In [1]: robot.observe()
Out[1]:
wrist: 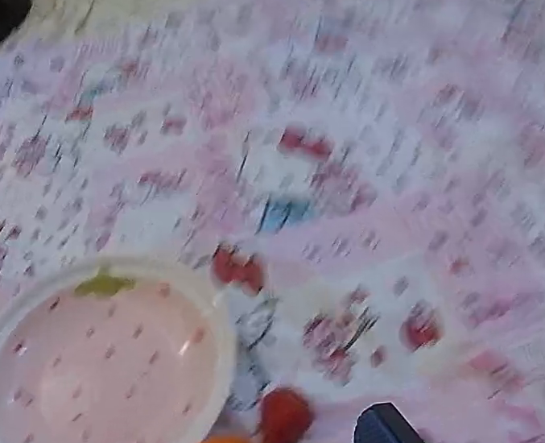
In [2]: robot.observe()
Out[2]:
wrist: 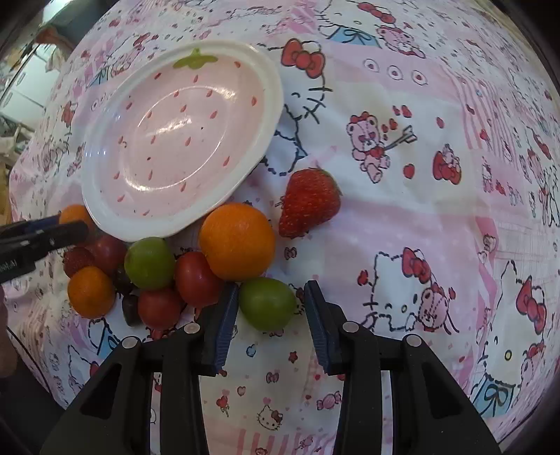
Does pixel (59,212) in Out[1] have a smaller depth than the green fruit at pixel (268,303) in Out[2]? No.
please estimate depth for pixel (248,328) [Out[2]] 12.3 cm.
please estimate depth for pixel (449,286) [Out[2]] 9.8 cm.
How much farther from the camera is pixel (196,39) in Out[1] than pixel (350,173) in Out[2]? 56.6 cm.
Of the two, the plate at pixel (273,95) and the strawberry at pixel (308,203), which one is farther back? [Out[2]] The plate.
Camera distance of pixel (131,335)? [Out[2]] 12.9 cm.
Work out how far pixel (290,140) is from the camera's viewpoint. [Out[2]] 14.0 cm.
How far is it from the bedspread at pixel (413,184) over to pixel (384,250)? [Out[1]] 7.8 cm.
